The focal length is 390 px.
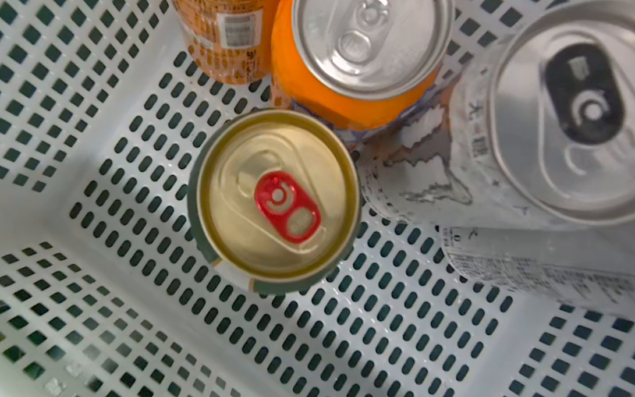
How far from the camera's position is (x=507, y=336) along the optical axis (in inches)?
10.55

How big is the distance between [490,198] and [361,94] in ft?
0.168

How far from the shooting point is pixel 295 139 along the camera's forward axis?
0.135 metres

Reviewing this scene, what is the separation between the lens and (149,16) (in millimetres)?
217

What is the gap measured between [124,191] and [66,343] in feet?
0.349

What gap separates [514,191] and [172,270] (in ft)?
0.612

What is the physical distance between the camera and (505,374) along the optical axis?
0.838 feet

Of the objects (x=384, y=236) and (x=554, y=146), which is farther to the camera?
(x=384, y=236)

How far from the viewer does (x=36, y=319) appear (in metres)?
0.149

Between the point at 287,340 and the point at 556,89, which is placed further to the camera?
the point at 287,340

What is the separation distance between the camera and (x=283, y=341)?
246 millimetres

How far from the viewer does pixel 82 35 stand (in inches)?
7.20

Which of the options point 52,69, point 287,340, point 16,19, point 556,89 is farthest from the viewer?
point 287,340

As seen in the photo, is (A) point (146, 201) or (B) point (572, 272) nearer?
(B) point (572, 272)

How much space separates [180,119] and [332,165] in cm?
14.9

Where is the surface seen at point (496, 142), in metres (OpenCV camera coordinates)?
(0.046, -0.013, 0.120)

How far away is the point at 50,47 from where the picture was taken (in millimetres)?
173

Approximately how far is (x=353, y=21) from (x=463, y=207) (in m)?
0.072

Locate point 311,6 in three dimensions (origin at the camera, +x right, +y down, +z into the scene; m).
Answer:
(-0.004, -0.062, 0.141)

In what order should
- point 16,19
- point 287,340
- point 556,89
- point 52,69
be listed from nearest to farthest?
1. point 556,89
2. point 16,19
3. point 52,69
4. point 287,340

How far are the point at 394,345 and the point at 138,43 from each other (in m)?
0.234

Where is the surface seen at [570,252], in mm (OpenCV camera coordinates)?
(85, 18, 158)

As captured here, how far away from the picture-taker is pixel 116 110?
0.228 m
